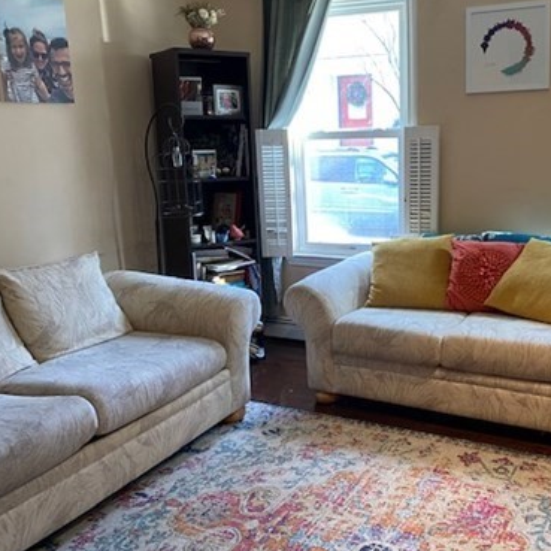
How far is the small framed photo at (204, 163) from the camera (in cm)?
392.6
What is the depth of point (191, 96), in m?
3.719
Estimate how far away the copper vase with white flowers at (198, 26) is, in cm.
372.1
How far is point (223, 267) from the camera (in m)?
3.859
